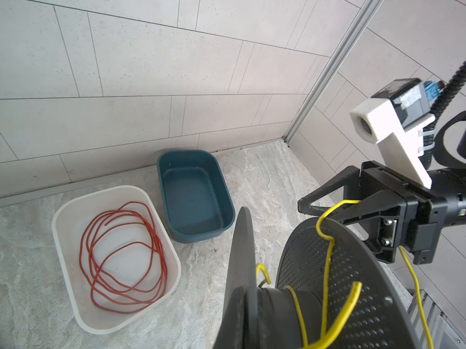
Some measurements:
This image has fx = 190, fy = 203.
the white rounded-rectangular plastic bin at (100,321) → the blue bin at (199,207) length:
11.3 inches.
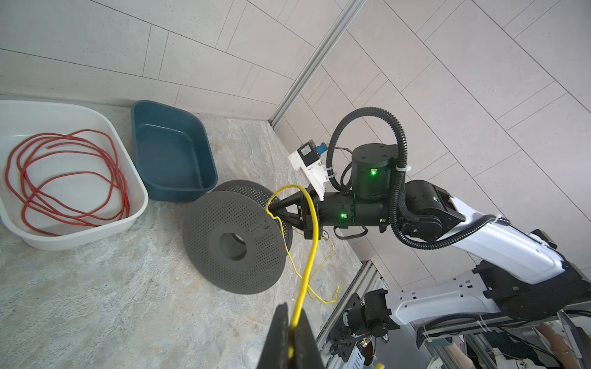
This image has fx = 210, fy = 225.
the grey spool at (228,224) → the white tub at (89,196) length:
10.4 inches.
